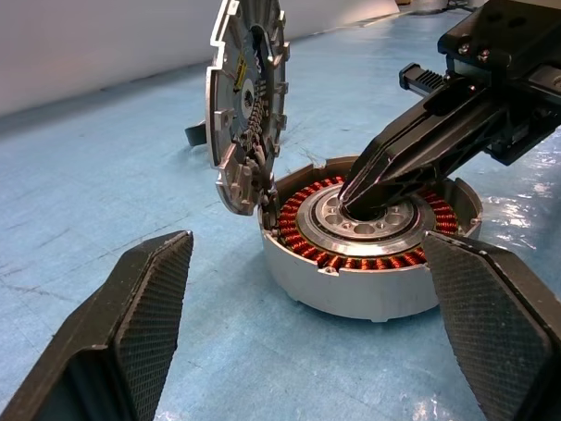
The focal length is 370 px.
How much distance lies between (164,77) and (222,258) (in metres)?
0.497

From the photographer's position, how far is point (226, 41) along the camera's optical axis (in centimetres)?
10.6

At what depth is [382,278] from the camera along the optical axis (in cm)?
12.2

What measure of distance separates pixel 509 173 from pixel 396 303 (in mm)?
155

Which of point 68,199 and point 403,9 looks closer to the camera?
point 68,199

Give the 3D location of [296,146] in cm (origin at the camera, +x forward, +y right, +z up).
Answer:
(29.4, 1.3, 5.1)

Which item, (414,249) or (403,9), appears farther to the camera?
(403,9)

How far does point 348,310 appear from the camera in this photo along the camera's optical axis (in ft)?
0.437

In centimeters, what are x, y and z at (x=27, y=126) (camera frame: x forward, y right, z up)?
(43.8, -30.9, 10.3)

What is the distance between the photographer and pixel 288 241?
15.2 centimetres

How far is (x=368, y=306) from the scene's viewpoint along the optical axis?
13.0 centimetres

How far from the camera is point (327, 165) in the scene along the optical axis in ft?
0.636

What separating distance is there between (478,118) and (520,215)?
0.080 metres

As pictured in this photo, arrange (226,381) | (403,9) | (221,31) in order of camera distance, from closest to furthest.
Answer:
(221,31) < (226,381) < (403,9)

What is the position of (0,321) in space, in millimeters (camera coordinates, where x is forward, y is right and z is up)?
(164, -128, -51)

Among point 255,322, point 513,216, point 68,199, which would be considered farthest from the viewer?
point 68,199

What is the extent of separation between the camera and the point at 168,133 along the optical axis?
0.360m

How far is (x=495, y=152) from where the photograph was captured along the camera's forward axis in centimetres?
16.4

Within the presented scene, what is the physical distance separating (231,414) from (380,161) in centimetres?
11.0

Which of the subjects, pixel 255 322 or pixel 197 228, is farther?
pixel 197 228

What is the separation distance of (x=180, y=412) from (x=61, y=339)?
2.95 inches

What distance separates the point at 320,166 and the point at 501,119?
85 mm

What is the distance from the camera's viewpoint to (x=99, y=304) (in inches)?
2.60
